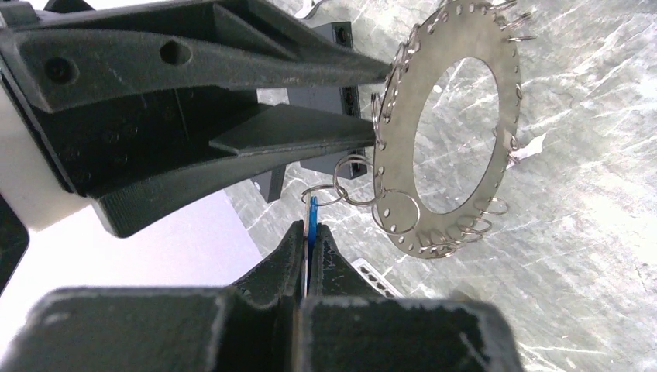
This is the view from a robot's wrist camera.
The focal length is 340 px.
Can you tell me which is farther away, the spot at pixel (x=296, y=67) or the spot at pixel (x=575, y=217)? The spot at pixel (x=575, y=217).
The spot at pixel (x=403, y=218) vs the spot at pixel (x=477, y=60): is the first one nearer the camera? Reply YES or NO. YES.
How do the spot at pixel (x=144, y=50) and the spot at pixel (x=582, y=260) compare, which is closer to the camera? The spot at pixel (x=144, y=50).
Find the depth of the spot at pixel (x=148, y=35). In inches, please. 4.2 inches.
